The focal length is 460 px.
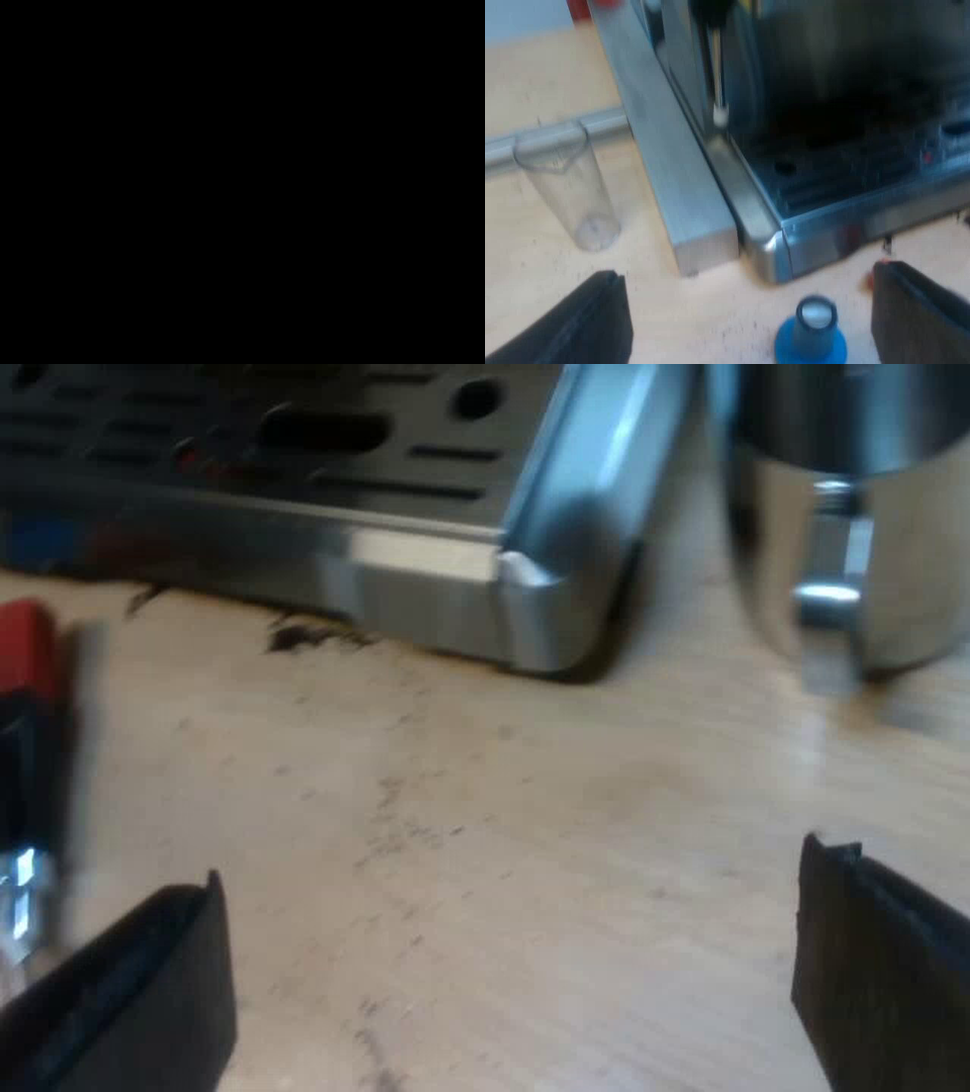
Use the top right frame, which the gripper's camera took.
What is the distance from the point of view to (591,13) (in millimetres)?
607

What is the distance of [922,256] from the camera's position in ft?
1.256

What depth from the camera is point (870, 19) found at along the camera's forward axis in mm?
380

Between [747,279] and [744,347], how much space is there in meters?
0.057

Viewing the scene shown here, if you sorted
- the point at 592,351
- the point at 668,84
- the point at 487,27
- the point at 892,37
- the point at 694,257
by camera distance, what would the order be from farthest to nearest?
the point at 487,27 → the point at 668,84 → the point at 892,37 → the point at 694,257 → the point at 592,351

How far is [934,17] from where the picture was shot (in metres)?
0.405

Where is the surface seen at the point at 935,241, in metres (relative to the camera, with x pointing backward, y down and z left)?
(-0.391, 0.040, -0.171)

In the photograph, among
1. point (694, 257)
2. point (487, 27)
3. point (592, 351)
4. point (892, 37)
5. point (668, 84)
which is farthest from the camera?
point (487, 27)

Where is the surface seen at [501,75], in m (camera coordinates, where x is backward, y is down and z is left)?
(-0.588, -0.150, 0.295)

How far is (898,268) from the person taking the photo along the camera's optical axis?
11.0 centimetres

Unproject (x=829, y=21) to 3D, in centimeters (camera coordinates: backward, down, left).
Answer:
(-36.5, -13.6, -7.6)

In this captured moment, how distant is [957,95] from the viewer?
42.7cm

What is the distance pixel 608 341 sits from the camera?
10.5 centimetres

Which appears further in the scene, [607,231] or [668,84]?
[668,84]

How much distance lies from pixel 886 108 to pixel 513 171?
0.371 m

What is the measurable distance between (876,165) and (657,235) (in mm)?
197

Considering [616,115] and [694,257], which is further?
[616,115]

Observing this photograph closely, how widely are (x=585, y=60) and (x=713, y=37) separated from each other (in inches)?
12.98

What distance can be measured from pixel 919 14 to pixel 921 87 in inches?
2.69

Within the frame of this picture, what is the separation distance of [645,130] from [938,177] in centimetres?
25.6

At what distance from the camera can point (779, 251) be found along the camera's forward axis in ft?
1.102

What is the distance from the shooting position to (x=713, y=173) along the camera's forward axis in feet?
1.280
